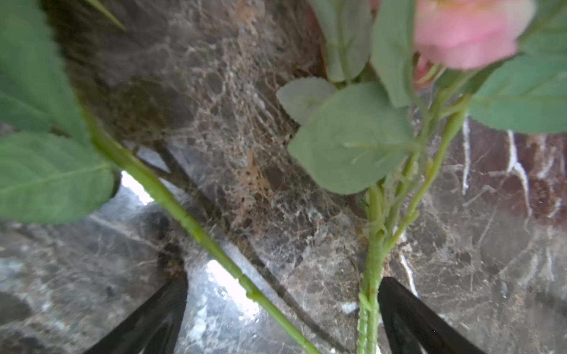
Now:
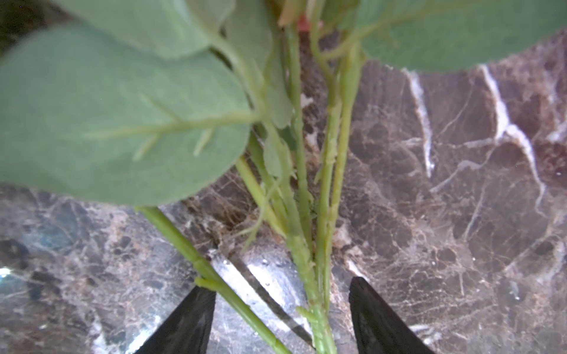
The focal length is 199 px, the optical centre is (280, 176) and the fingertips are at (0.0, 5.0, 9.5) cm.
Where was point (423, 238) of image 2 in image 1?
[452, 242]
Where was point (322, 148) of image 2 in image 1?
[402, 166]
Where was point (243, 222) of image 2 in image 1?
[337, 215]
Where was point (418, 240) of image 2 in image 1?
[449, 243]
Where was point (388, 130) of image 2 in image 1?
[444, 156]
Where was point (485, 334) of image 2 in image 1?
[480, 326]
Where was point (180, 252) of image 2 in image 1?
[286, 236]
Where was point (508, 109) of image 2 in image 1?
[517, 151]
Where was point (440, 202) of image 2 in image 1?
[467, 214]
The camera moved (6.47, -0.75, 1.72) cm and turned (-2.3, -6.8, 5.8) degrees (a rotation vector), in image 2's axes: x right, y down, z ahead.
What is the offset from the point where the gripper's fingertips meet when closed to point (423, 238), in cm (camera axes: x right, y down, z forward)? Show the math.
Same point in image 1: (452, 242)
Lens distortion: small
Corrected for the turn = (452, 242) rotated by (2.3, 6.8, -5.8) degrees = (502, 220)
Shift in x = 502 − 423 = 79 px
Pixels from centre = 502 − 280 = 222 px
Depth = (focal length × move right − pixels from centre × move ahead) / shift = (199 × 6.47 − 222 × 1.72) / 79 = (1287.53 − 381.84) / 79 = 905.69 / 79 = 11.5 cm
Right of the camera ≈ 8.3 cm
Down from the camera ≈ 3.4 cm
Offset = (right, down, depth) − fingertips = (8.3, 3.4, 11.5) − (0.0, 5.0, 9.5) = (8.3, -1.6, 2.0) cm
Would the fingertips close on that exact spot? no
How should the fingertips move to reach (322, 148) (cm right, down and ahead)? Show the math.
Same point in image 1: (402, 166)
Lens distortion: small
Corrected for the turn = (402, 166) rotated by (2.3, 6.8, -5.8) degrees = (436, 142)
Shift in x = 436 − 322 = 114 px
Pixels from centre = 436 − 280 = 156 px
Depth = (focal length × move right − pixels from centre × move ahead) / shift = (199 × 6.47 − 156 × 1.72) / 114 = (1287.53 − 268.32) / 114 = 1019.21 / 114 = 8.9 cm
Right of the camera = (x − centre x) × depth / focal length = (322 − 280) × 8.9 / 199 = 1.9 cm
Down from the camera = (y − centre y) × depth / focal length = (148 − 176) × 8.9 / 199 = -1.3 cm
Offset = (right, down, depth) − fingertips = (1.9, -1.3, 8.9) − (0.0, 5.0, 9.5) = (1.9, -6.3, -0.6) cm
Would the fingertips close on that exact spot? no
